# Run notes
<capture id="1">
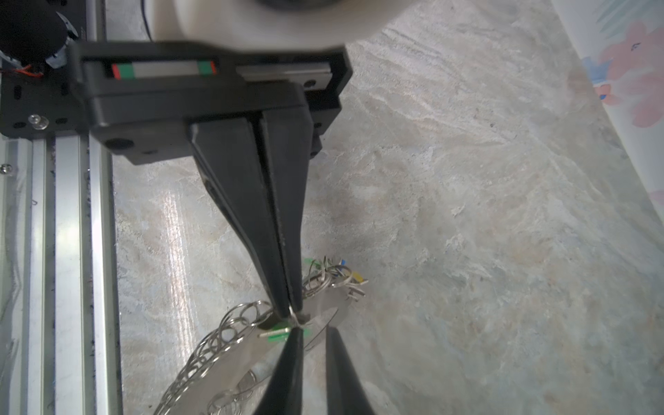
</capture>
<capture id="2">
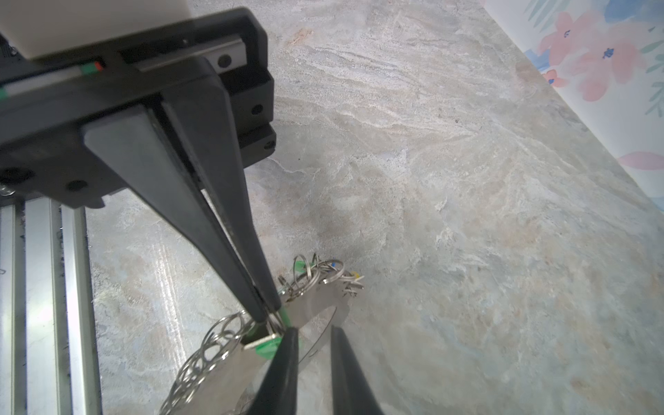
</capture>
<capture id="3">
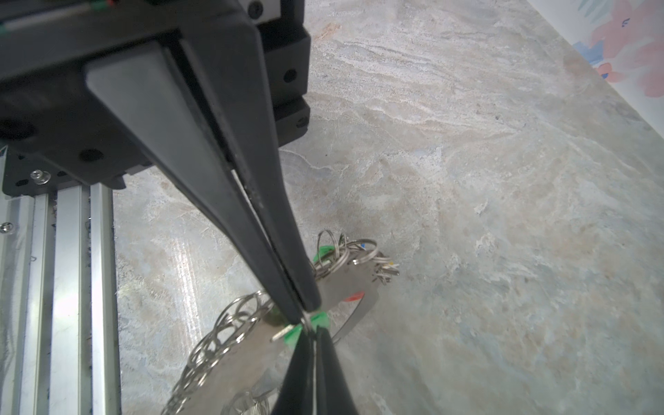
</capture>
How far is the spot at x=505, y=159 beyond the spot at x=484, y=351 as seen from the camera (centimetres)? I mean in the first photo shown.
The spot at x=505, y=159 is farther by 6.4 cm.
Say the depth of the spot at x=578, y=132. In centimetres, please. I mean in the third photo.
It's about 32.0 cm away.
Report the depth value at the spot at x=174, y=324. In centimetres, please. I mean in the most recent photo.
I'd estimate 20.3 cm.
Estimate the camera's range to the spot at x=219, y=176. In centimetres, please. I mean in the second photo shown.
8.0 cm, roughly.
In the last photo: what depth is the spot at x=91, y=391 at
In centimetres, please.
About 18.9 cm from the camera.
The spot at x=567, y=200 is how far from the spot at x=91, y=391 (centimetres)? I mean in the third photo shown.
It comes to 51.3 cm.
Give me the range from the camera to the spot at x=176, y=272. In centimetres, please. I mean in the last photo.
Its depth is about 21.8 cm.
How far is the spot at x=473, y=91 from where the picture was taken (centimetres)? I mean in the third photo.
Depth: 33.4 cm.
